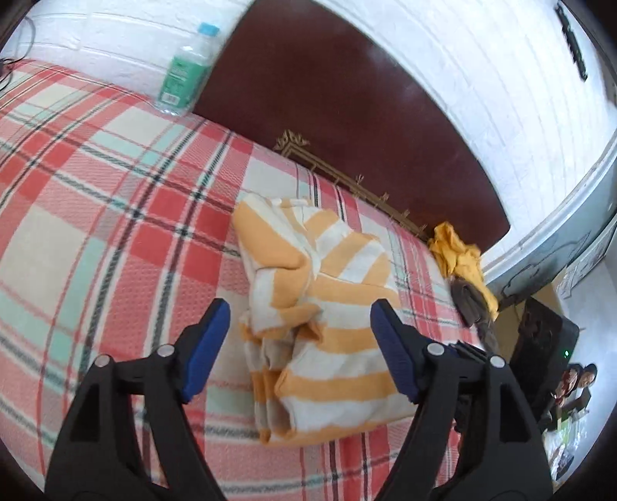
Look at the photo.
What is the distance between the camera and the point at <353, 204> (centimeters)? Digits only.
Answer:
39.7
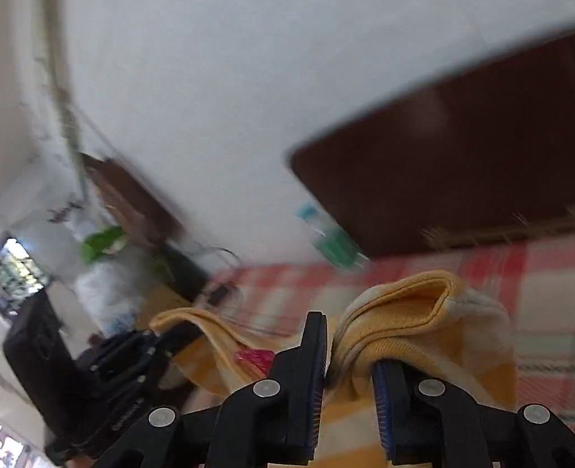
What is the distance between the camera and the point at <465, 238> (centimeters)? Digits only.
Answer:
43.4
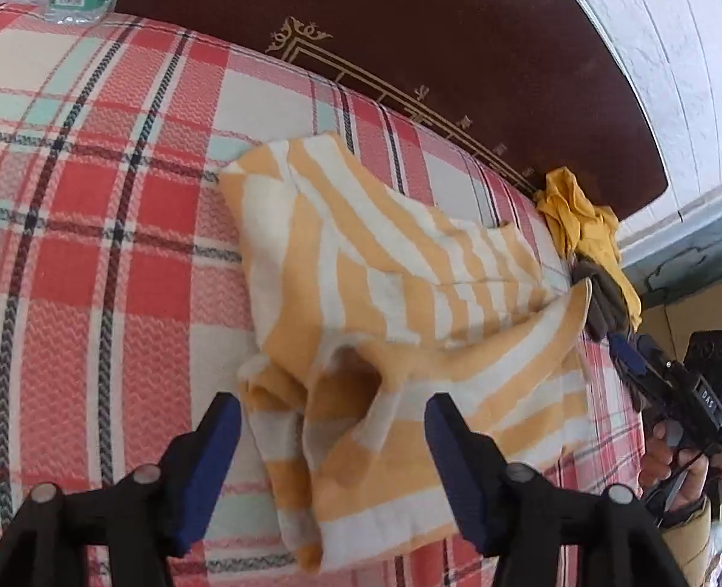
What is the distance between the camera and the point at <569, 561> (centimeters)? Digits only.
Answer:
29.1
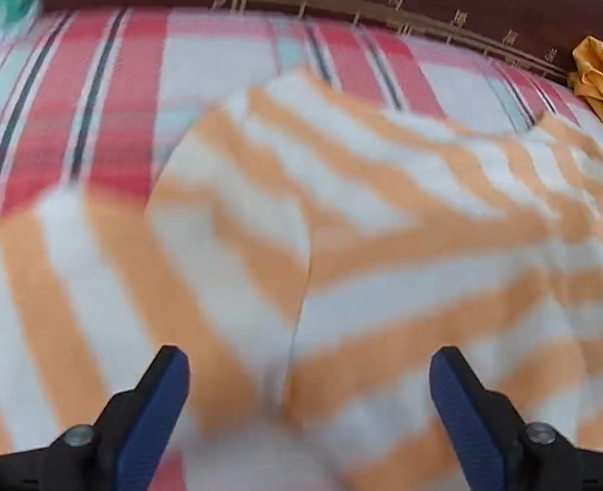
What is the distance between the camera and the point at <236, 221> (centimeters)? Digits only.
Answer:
18.4
